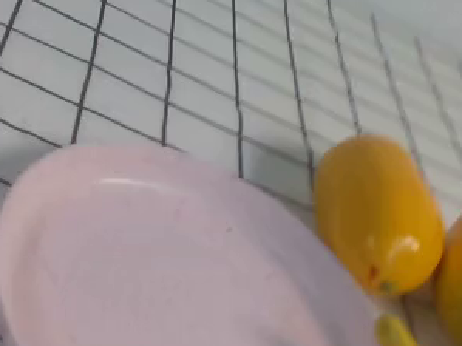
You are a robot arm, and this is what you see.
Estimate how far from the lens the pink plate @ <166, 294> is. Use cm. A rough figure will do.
40 centimeters
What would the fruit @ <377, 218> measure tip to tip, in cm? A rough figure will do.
9 centimeters
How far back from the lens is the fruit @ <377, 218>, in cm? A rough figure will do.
47 centimeters
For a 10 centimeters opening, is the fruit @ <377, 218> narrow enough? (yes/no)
Yes
